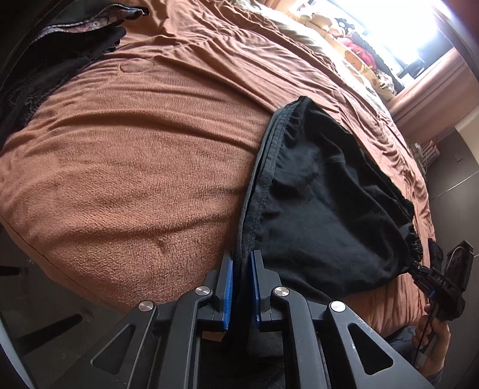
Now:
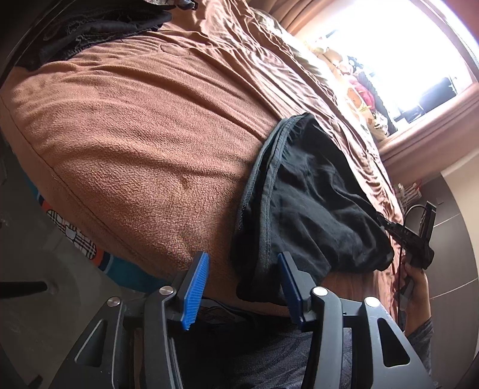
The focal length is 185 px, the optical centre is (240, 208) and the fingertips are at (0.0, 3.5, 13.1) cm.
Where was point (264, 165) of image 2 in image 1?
[253, 187]
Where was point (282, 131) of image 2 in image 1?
[276, 129]
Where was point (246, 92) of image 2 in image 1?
[226, 90]
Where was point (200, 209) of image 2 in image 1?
[184, 271]
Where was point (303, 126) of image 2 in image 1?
[301, 115]
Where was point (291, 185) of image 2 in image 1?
[290, 201]
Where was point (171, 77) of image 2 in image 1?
[132, 105]
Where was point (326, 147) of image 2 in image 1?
[331, 132]
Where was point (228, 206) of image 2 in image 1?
[216, 257]
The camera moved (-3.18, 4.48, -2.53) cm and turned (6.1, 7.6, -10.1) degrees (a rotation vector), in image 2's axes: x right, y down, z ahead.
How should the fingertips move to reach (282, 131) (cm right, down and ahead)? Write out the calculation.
Same point in image 1: (276, 129)
Lens distortion: too large to triangulate
Depth ≈ 20.9 cm
Right of the camera ≈ 5.1 cm
Down from the camera ≈ -9.4 cm
From the fingertips = (right, down, depth) - fingertips = (5.1, -9.4, 20.9) - (0.0, 3.5, 13.1) = (5.1, -12.9, 7.8) cm
Would closing now pinch that exact spot? no
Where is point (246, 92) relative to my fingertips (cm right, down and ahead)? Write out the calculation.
Same point in image 1: (226, 90)
Lens distortion: noticeable, but triangulation still works here
Corrected for the turn = (226, 90) rotated by (-6.1, -7.6, 10.1) degrees = (221, 112)
Disparity in x = 221 - 246 = -25 px
Pixels from centre = 221 - 240 = -19 px
Depth = (focal length * move right - pixels from centre * move ahead) / disparity = (185 * (-3.18) - (-19) * (-2.53)) / (-25) = (-588.3 - 48.07) / (-25) = -636.37 / (-25) = 25.5 cm
Right of the camera ≈ 0.9 cm
Down from the camera ≈ -18.7 cm
From the fingertips = (right, down, depth) - fingertips = (0.9, -18.7, 25.5) - (0.0, 3.5, 13.1) = (0.9, -22.2, 12.4) cm
Would closing now pinch that exact spot? no
